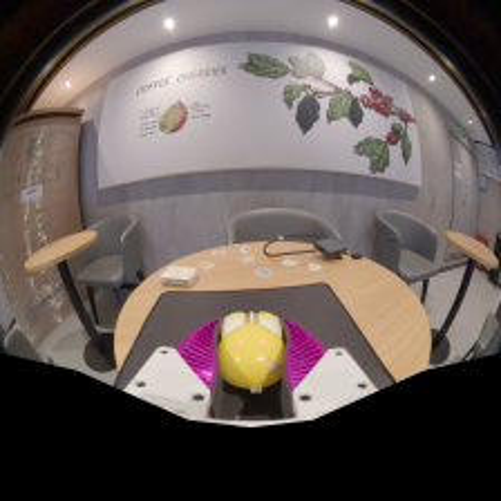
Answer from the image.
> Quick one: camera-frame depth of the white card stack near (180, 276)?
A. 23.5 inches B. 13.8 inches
B
